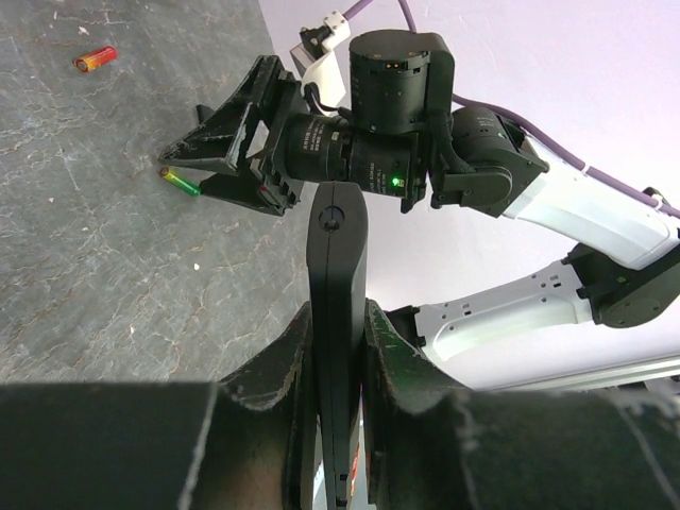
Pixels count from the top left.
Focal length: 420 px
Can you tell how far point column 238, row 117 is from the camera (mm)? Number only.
337
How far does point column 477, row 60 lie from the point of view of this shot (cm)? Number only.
74.6
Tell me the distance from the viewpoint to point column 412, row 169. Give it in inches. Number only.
12.5
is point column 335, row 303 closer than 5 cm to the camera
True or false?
False
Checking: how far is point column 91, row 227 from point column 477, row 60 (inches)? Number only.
27.8
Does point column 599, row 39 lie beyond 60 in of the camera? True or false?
False
